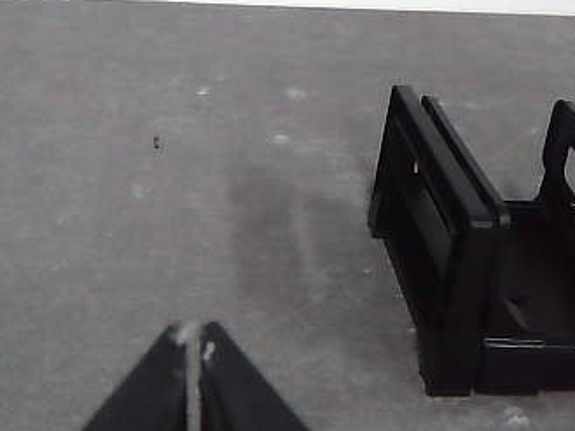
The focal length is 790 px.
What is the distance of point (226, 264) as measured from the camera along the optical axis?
0.374 m

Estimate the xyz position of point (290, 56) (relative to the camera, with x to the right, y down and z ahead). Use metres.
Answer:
(0.003, -0.123, 0.609)

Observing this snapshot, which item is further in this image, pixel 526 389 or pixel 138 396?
pixel 526 389

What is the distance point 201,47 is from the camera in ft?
2.009

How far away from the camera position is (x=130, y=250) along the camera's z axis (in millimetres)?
376

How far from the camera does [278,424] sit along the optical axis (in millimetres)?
92

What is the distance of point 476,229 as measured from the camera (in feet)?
0.925

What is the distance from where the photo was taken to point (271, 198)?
0.430 meters

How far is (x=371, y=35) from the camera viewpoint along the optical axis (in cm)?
66.8

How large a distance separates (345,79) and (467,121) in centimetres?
9.5

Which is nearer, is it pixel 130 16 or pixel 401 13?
pixel 130 16

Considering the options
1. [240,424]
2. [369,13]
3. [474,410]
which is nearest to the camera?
[240,424]

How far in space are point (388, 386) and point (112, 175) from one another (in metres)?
0.198

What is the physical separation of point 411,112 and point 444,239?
0.207 ft

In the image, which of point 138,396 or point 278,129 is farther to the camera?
point 278,129

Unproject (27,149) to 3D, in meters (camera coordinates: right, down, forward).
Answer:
(-0.152, -0.038, 0.449)

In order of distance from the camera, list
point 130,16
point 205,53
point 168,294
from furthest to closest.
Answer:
point 130,16, point 205,53, point 168,294

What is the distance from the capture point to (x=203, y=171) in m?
0.447

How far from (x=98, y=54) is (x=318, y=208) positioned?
0.251 m

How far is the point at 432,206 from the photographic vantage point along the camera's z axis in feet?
1.132

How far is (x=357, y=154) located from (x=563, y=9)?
1.230ft

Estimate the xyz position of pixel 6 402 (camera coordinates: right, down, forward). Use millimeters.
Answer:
(-103, 69, 287)

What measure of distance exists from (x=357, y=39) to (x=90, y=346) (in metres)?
0.416
